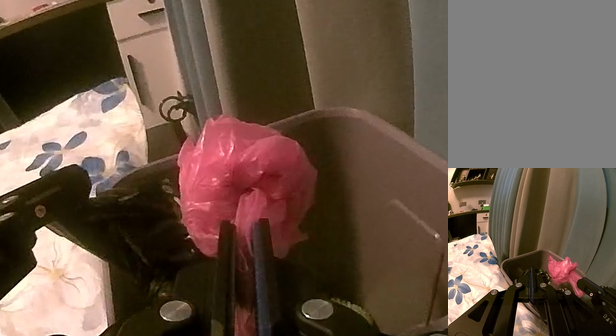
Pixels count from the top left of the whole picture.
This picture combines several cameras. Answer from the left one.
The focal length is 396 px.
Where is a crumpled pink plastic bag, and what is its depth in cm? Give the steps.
Position in the image: (245, 184)
Opposite edges: (179, 185), (315, 187)
Apparent span = sqrt((315 - 179)^2 + (187 - 185)^2) = 136 px
True span ≈ 5.5 cm
Depth = focal length * true span / apparent span = 396 * 5.5 / 136 = 16.0 cm
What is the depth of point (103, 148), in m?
0.484
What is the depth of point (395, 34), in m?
0.286
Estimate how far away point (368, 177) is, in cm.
34.7
